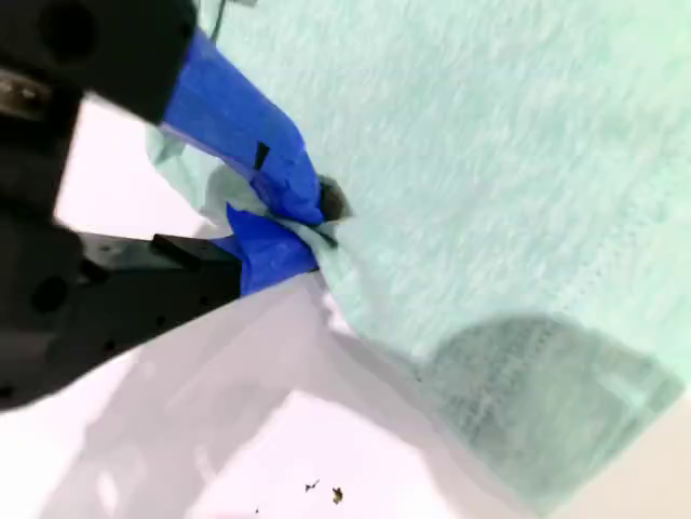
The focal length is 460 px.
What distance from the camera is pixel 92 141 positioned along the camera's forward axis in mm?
181

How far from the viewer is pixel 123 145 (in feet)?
0.568

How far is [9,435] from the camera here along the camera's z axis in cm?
17.9

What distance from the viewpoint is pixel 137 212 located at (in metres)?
0.165

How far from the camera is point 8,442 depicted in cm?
17.8

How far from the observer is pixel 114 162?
0.173m

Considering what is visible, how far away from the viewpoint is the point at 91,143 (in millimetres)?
181

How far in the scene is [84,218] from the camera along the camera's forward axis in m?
0.177
